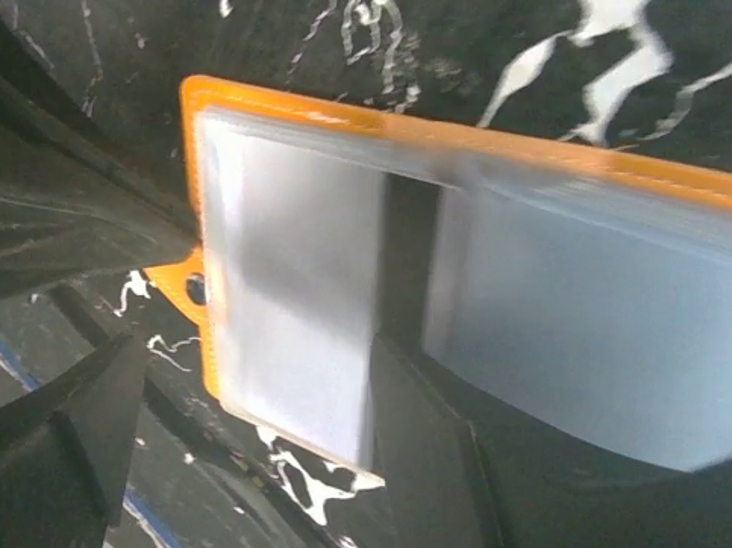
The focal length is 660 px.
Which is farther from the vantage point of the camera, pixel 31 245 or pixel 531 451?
pixel 31 245

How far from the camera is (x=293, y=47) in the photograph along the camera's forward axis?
0.470 ft

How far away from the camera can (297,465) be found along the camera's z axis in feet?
0.686

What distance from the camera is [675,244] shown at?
11.9cm

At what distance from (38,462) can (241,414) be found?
121 millimetres

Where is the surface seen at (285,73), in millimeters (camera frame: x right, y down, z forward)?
(-19, -46, 148)

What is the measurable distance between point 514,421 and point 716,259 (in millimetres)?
49

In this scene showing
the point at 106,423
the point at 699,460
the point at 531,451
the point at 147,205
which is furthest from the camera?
the point at 147,205

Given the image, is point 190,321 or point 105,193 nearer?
point 105,193

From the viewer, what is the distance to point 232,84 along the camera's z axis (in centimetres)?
15.6

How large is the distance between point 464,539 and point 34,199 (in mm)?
96

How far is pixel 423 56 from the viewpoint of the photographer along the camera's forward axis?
13.0 centimetres

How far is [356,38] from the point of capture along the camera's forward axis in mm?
135

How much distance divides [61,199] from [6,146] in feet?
0.052

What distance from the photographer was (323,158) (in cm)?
14.4

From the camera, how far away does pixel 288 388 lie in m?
0.178

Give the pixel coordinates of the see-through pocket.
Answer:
(297, 300)

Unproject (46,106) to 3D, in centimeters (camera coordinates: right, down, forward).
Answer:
(-6.8, -3.6, 13.0)
